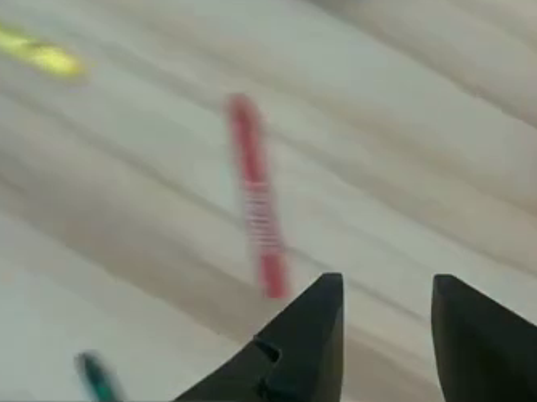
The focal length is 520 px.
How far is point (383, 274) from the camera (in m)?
0.22
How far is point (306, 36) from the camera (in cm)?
21.1
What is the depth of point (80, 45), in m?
0.22
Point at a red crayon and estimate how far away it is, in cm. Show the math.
Location: (255, 218)
Edges: (239, 95), (277, 298)
Apparent size = √((277 - 239)² + (298 - 95)²) = 207 px
Physical size ≈ 8.9 cm
Distance = focal length × physical size / apparent size = 520 × 8.9 / 207 = 22.4 cm
